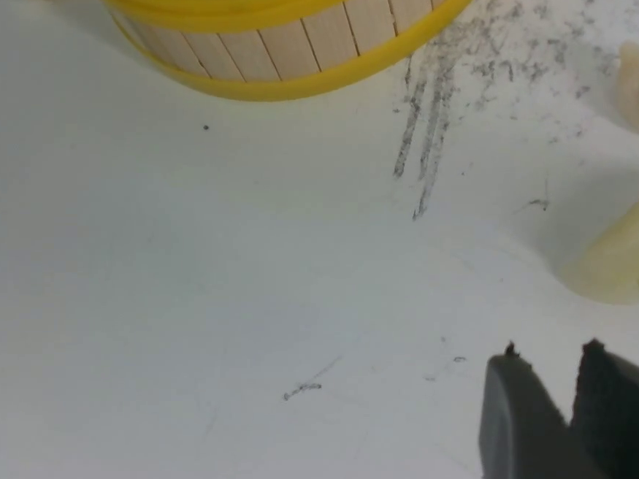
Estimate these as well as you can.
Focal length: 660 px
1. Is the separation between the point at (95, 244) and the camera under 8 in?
No
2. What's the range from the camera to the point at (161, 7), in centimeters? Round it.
Approximately 28 cm
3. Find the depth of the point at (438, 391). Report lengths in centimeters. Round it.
Approximately 25 cm
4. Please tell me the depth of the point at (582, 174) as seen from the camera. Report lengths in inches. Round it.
Approximately 11 in
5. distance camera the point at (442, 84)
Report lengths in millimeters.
Approximately 302 mm
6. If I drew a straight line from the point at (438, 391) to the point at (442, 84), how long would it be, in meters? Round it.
Approximately 0.14 m
